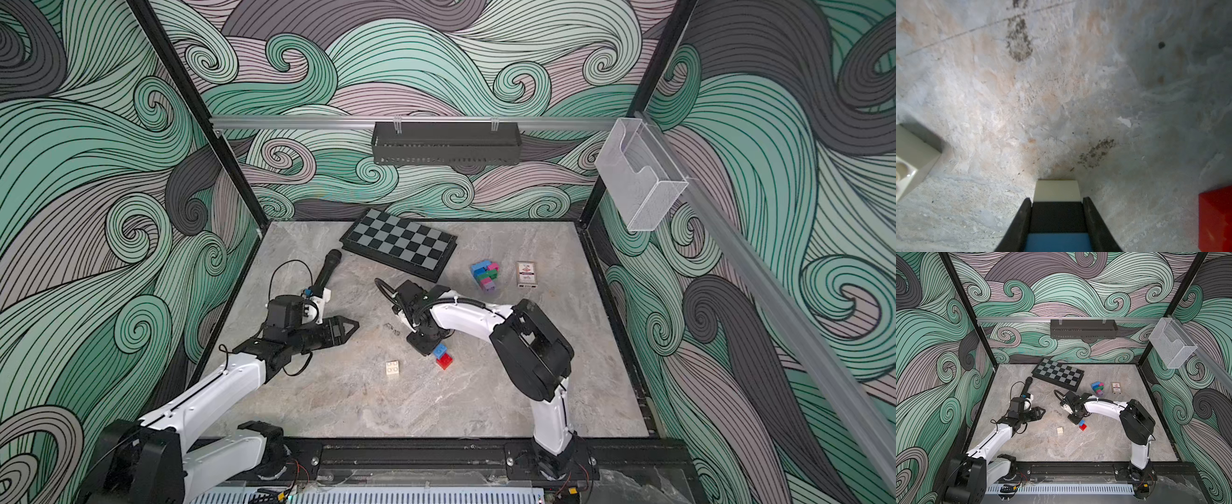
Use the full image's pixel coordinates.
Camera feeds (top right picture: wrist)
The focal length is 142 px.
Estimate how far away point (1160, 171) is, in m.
0.111
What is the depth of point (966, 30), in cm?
8.1
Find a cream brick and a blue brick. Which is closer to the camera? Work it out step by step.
Cream brick: at (1057, 189), depth ≈ 9.9 cm
Blue brick: at (1058, 242), depth ≈ 6.7 cm
Compare the depths: 6.7 < 9.9
Closer to the camera: blue brick
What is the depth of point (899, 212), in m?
0.114
